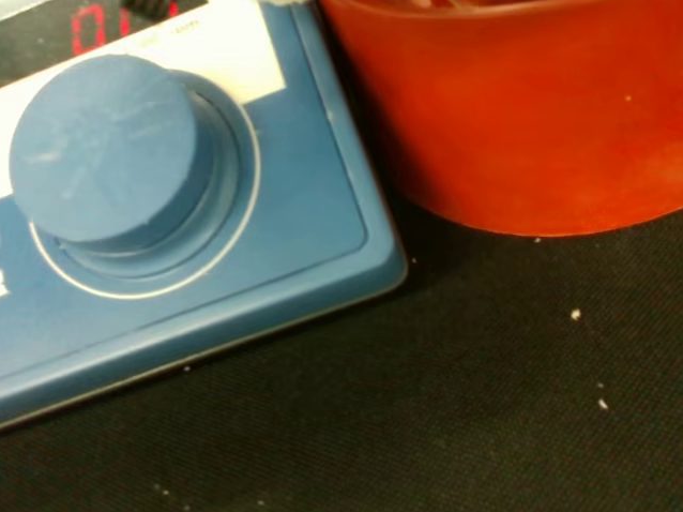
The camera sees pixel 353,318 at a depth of 12.5 centimeters.
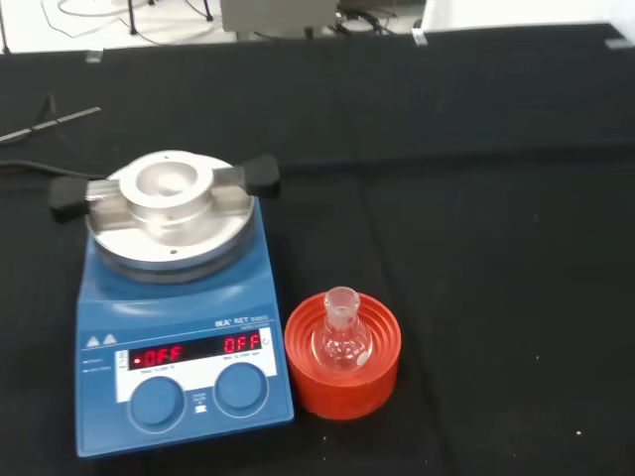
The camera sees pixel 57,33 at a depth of 244.1 centimeters.
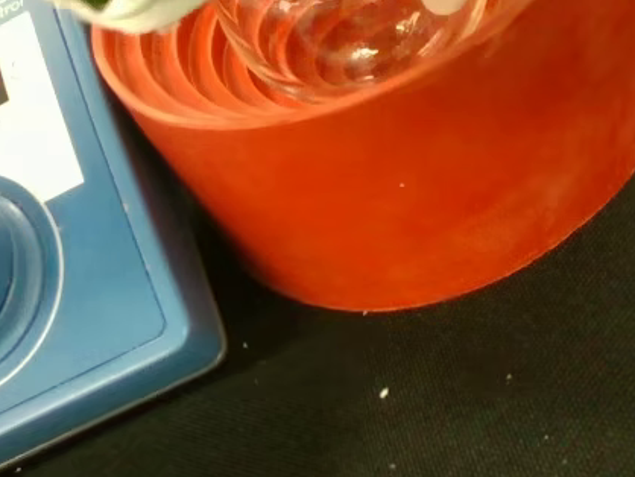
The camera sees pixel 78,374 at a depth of 14.9 centimeters.
